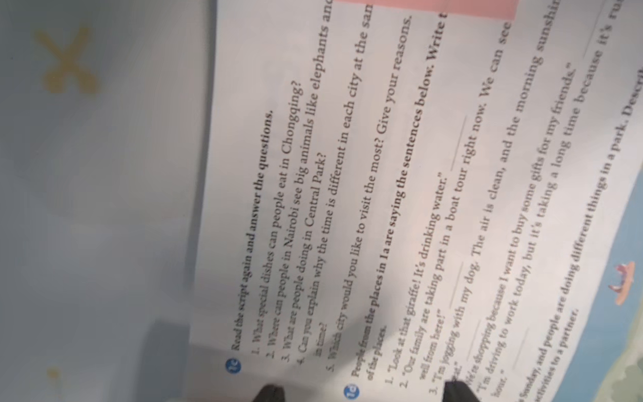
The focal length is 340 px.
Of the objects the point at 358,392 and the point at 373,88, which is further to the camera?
the point at 358,392

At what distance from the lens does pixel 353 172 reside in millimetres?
113

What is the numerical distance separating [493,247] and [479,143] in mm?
34

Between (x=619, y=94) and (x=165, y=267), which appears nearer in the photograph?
(x=619, y=94)

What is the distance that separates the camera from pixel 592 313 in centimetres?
11.2

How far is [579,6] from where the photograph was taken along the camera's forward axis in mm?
89

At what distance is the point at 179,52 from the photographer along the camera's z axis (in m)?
0.113

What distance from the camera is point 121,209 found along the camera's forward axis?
5.14 inches

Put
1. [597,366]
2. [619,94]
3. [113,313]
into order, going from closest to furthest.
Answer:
[619,94]
[597,366]
[113,313]

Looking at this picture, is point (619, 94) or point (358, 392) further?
point (358, 392)

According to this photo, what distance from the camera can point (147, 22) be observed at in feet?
0.367

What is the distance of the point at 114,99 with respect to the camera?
4.74 inches

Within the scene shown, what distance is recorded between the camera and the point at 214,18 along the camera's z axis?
108mm

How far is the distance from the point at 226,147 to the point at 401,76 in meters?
0.061

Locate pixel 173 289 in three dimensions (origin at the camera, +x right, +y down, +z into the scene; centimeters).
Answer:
(-5.2, 2.9, 13.6)

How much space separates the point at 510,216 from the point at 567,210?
19 millimetres

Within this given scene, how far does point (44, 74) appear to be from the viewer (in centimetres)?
12.2

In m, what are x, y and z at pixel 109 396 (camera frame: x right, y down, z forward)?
(-0.081, 0.071, 0.153)

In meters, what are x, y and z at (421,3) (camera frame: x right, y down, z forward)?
(0.030, -0.055, 0.096)

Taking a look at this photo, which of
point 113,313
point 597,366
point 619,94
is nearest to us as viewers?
point 619,94

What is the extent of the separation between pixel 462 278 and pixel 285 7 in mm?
101

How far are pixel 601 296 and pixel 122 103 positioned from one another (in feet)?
0.568

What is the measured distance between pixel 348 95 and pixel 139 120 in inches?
2.72
